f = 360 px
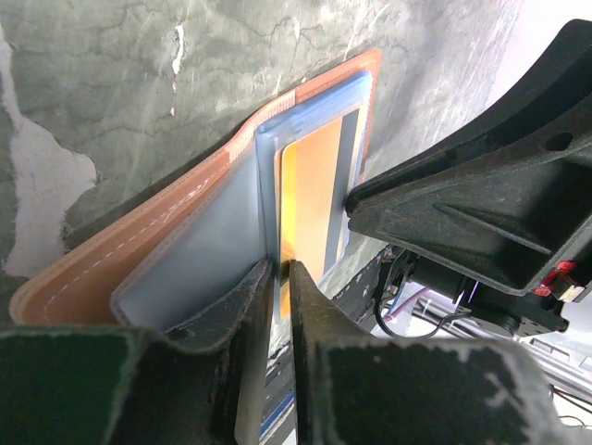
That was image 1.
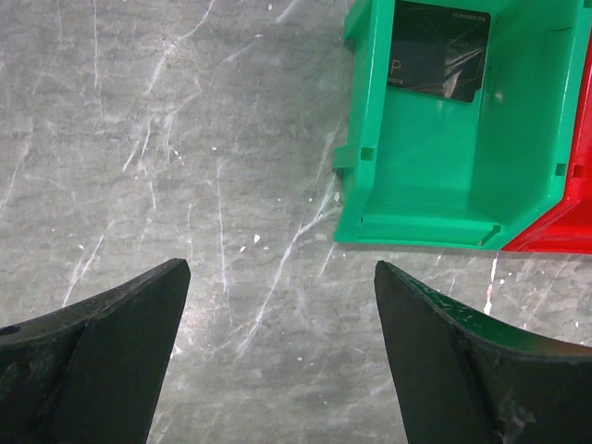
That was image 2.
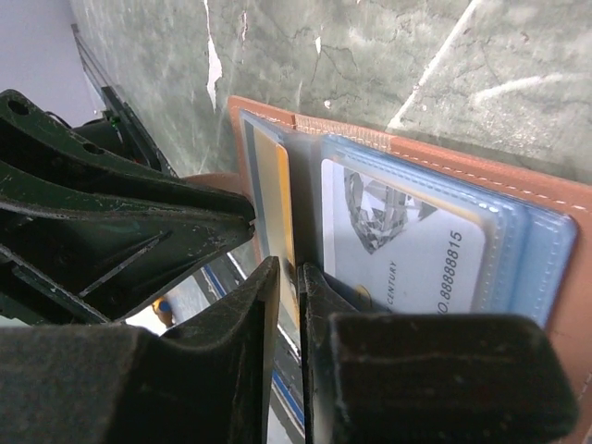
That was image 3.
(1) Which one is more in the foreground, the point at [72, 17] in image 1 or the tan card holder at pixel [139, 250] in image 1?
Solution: the point at [72, 17] in image 1
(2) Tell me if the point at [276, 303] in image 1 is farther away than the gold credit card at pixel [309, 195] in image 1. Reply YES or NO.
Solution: NO
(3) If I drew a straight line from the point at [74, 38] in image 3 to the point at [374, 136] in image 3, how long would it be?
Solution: 26 in
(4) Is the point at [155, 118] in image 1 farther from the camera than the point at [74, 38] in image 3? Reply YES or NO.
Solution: NO
